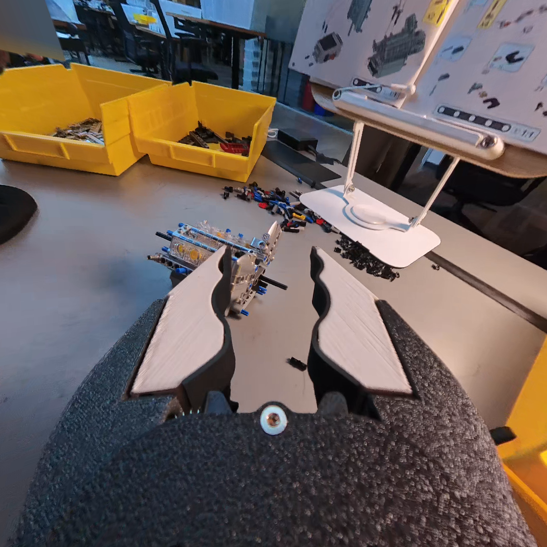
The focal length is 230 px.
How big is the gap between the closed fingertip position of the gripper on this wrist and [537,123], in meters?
0.29

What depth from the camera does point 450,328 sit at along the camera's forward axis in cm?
26.7

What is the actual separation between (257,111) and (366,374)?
687 millimetres

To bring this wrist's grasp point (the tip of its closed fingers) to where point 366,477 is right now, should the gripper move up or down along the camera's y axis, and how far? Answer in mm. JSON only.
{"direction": "down", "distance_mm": 53}

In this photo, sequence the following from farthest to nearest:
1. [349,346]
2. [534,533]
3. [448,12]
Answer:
[448,12], [534,533], [349,346]

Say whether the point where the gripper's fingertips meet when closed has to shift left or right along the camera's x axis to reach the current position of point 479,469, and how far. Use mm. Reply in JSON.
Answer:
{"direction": "right", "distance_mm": 43}

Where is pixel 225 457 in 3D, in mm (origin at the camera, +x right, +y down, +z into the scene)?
(-10, 37, 46)

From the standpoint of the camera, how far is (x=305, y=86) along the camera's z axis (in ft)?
14.87

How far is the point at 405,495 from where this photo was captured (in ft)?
0.14

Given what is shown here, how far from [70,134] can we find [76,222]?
30.5 centimetres

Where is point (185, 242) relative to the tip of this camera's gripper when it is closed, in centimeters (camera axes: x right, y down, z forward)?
(-7.9, -1.4, 5.5)

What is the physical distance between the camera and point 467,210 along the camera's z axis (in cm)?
232.8

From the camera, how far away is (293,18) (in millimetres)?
3977

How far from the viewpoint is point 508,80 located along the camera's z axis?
0.22 m

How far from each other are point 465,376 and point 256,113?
0.67 m

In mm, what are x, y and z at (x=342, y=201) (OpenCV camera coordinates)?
(134, -140, 448)

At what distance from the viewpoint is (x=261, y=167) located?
0.52 metres

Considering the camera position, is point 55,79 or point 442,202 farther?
point 442,202

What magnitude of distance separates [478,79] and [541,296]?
12.33 inches

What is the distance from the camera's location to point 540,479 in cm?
13.9

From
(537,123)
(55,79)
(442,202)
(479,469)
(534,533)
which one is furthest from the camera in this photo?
(442,202)

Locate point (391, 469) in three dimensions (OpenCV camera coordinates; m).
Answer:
(0.023, 0.038, 0.045)

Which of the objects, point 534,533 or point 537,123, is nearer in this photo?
point 534,533

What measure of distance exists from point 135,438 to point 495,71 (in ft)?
1.28

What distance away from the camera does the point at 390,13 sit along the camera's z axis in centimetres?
25.6

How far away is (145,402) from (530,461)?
222mm

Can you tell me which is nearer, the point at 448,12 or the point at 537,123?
the point at 537,123
